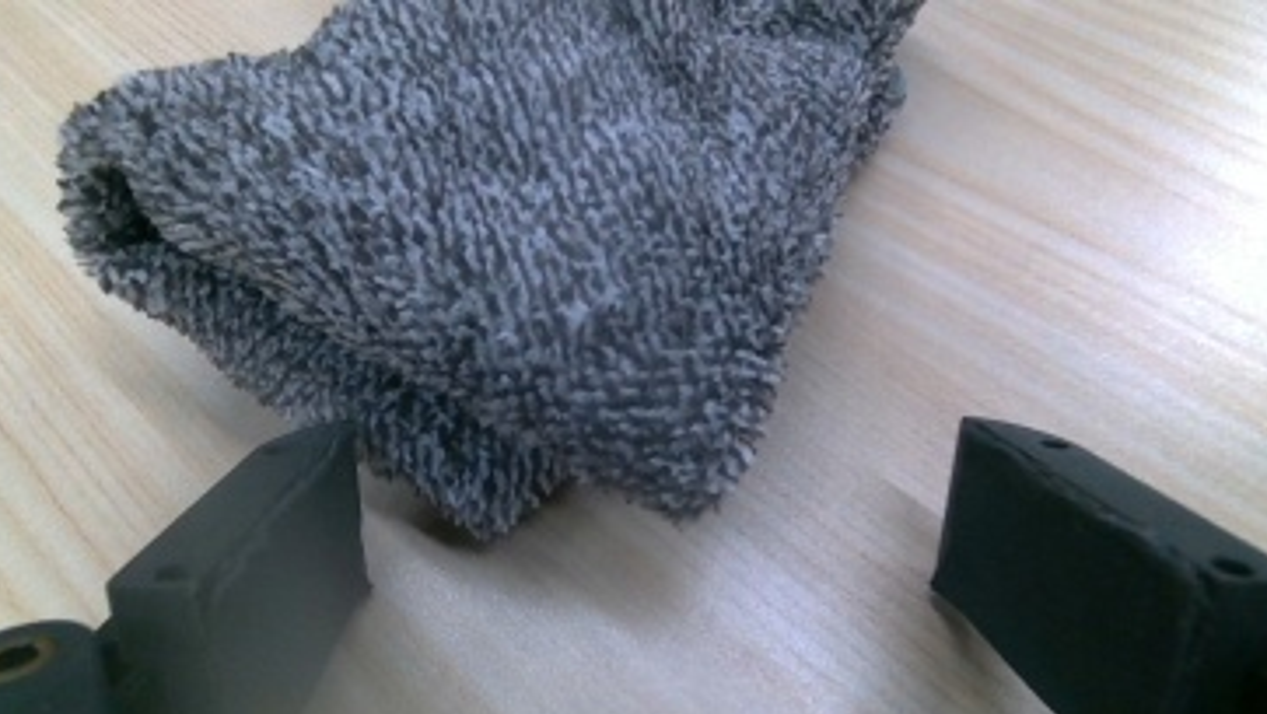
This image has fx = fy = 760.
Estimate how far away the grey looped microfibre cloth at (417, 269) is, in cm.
9.0
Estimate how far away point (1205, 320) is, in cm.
12.2
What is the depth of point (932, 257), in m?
0.129
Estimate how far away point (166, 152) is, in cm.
8.1
